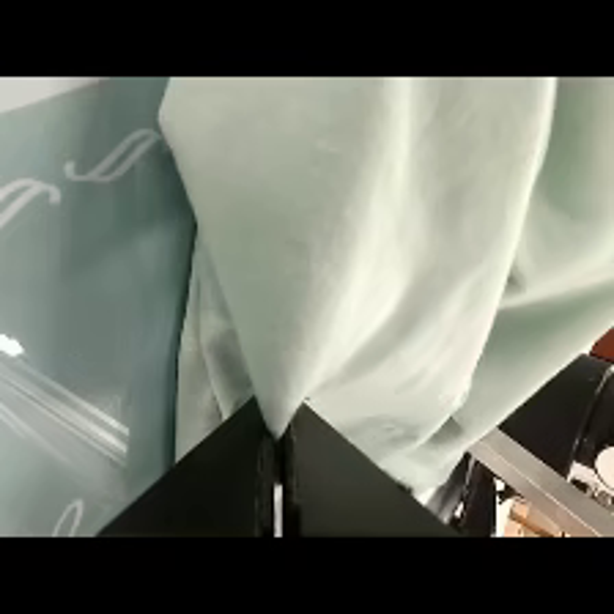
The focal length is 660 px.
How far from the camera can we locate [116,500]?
21.4cm

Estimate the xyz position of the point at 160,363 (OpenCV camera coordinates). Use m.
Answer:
(-0.039, 0.014, 0.208)

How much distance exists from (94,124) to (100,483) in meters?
0.11

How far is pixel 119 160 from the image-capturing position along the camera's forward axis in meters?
0.17

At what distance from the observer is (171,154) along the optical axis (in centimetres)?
18.0

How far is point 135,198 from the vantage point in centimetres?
17.6

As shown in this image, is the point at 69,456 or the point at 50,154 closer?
the point at 50,154

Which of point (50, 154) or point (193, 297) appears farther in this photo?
point (193, 297)

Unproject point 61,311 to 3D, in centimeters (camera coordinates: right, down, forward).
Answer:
(-5.7, -0.2, 16.9)

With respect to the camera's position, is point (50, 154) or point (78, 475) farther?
point (78, 475)

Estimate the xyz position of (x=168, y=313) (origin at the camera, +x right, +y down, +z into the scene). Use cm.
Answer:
(-3.6, -0.1, 20.2)

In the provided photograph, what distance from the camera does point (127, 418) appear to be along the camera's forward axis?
0.670 ft

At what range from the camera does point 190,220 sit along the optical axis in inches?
7.69

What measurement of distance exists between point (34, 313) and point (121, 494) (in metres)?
0.08

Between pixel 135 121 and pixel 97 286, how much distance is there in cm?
4.4

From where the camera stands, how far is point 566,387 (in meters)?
0.55

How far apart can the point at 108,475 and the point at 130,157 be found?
3.92 inches

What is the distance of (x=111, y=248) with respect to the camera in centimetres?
17.5

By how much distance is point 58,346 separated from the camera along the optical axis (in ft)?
0.57

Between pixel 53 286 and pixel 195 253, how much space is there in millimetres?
50
